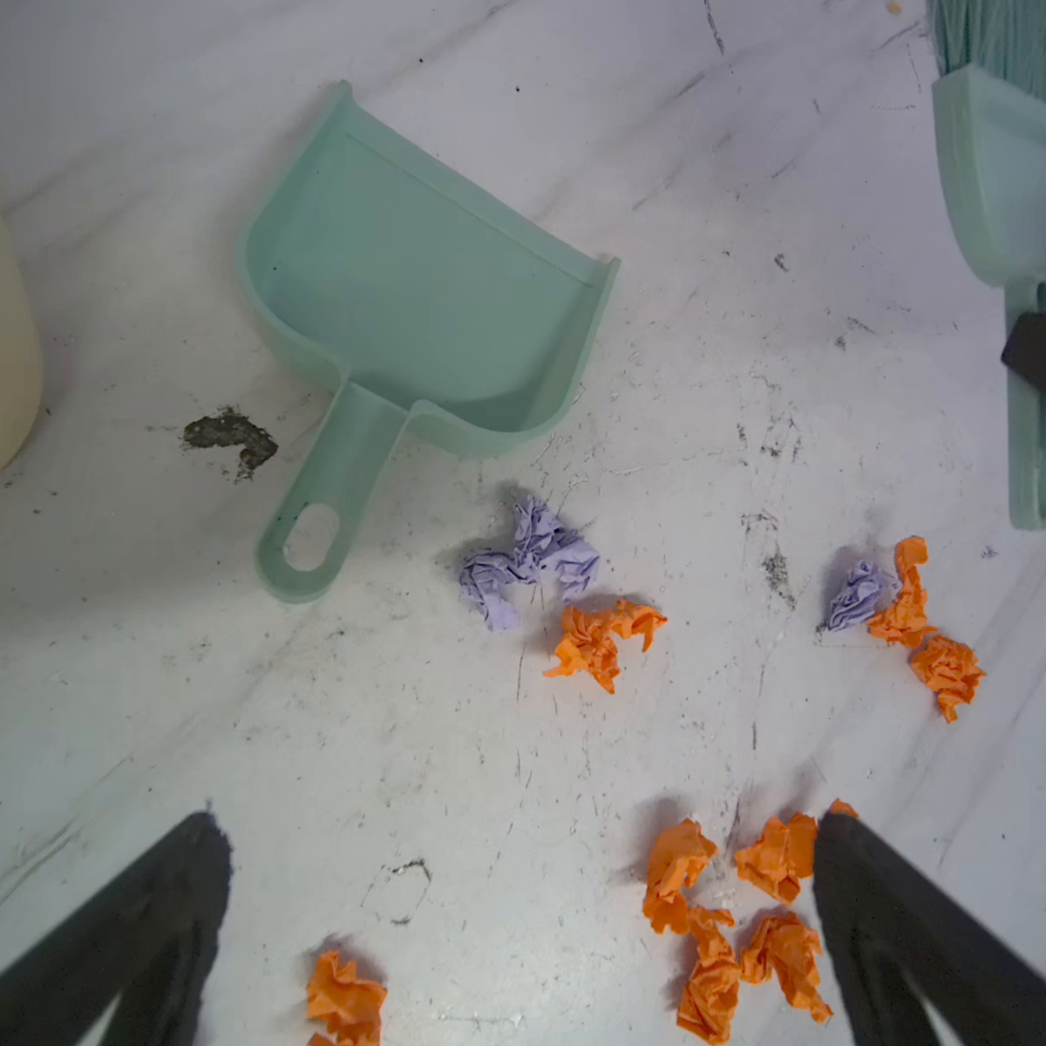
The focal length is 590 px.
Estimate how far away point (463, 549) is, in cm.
24.7
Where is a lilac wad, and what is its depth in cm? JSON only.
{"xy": [534, 558], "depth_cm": 24.3}
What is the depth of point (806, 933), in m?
0.254
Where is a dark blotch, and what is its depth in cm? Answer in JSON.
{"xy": [231, 439], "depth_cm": 22.7}
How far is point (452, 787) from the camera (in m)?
0.228
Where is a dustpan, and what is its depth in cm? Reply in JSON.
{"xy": [420, 300], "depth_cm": 26.3}
